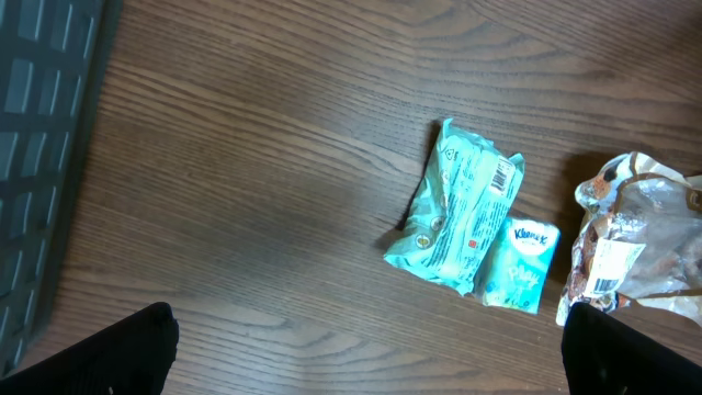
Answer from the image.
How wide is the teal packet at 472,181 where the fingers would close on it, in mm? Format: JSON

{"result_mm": 68}

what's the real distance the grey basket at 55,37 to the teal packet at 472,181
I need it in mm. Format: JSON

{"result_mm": 273}

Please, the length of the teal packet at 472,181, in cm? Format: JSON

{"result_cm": 11.8}

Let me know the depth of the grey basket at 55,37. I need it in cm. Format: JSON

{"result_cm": 18.7}

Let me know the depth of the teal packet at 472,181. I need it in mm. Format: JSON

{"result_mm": 272}

